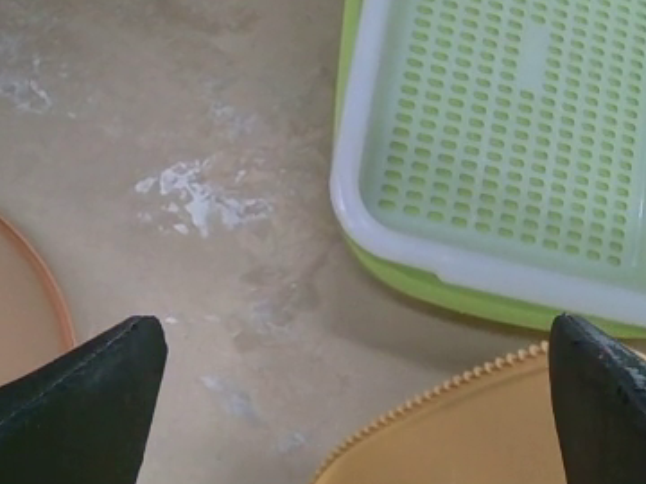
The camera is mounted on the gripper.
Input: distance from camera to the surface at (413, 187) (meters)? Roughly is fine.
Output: About 0.48 m.
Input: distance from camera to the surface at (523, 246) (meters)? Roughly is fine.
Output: About 0.48 m.
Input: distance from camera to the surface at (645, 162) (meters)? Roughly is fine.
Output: About 0.51 m.
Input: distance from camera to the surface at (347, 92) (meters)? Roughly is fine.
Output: About 0.37 m.
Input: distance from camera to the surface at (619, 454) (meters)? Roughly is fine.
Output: About 0.11 m.
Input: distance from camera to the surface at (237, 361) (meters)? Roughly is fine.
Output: About 0.45 m.
